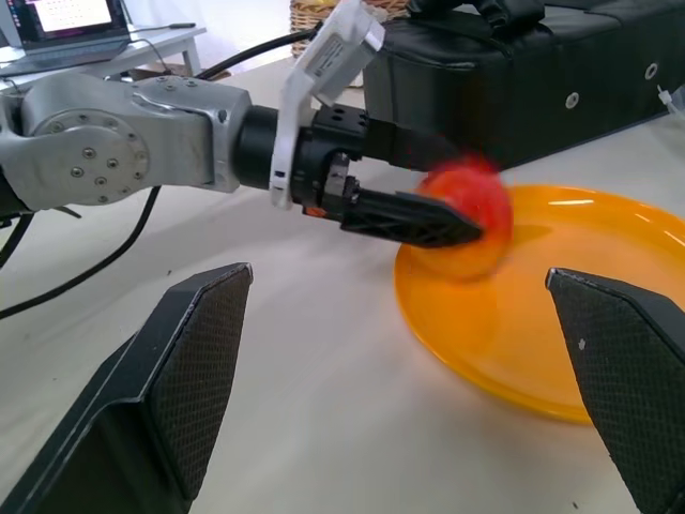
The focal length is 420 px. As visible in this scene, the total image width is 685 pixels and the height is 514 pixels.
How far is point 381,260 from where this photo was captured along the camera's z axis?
29.6cm

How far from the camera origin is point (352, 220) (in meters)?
0.24

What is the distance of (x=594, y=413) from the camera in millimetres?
84

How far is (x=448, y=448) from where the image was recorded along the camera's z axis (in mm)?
194

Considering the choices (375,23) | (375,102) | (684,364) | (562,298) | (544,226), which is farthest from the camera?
(375,102)

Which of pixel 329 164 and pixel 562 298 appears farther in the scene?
pixel 329 164

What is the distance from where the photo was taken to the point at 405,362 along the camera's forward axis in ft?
0.76

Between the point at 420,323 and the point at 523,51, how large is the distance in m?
0.26

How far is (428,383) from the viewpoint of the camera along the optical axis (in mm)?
221

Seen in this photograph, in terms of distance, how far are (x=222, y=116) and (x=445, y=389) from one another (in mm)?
188

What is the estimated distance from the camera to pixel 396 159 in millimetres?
283

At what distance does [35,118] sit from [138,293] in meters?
0.14

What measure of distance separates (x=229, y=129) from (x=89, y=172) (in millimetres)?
76

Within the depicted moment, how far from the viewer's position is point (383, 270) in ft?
0.95

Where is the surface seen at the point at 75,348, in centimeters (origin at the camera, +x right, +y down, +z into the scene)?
(-16.9, 5.9, 26.9)

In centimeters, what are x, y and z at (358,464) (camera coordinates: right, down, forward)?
(1.0, 9.6, 19.4)

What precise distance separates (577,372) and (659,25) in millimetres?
446

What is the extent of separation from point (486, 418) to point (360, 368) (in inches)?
2.70

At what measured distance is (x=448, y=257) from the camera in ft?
0.87

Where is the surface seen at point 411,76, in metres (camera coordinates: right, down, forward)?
(0.068, -0.165, 0.386)

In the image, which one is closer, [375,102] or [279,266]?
[279,266]

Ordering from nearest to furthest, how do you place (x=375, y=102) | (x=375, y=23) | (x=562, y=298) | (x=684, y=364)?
(x=684, y=364) → (x=562, y=298) → (x=375, y=23) → (x=375, y=102)

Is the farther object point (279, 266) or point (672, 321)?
point (279, 266)
